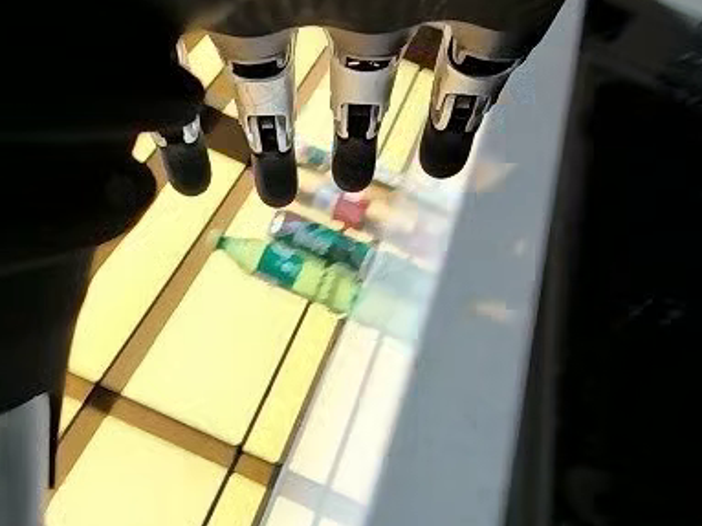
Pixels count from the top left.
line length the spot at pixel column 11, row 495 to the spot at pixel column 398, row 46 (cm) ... 12
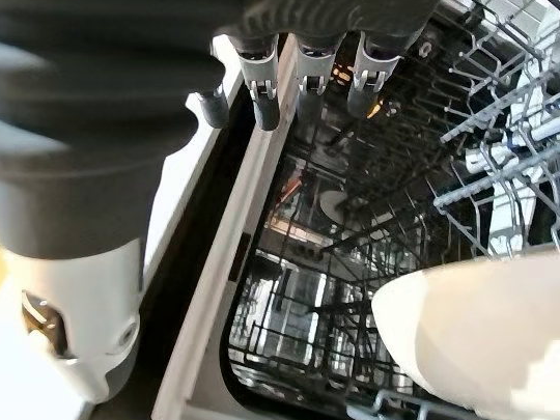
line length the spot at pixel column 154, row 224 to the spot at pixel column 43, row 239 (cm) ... 13
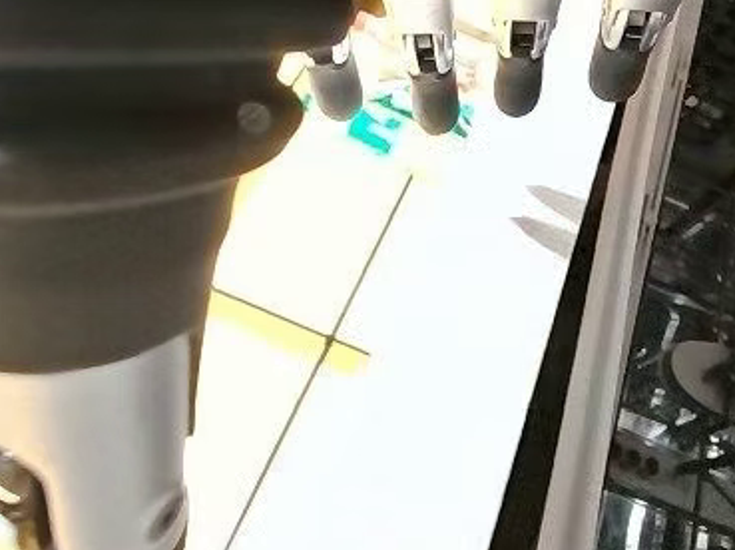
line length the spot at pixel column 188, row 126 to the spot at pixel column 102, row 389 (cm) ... 3
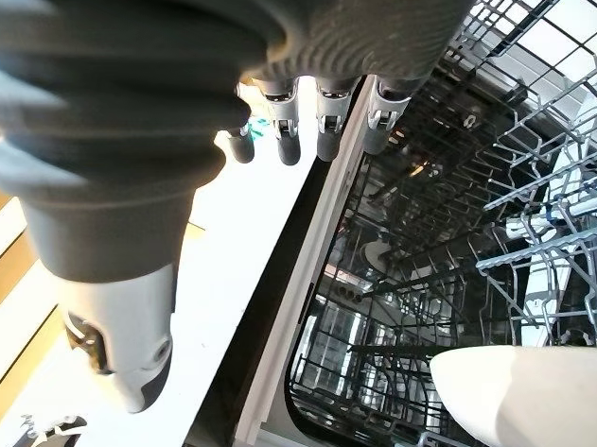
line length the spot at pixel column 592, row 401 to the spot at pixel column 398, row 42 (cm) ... 10
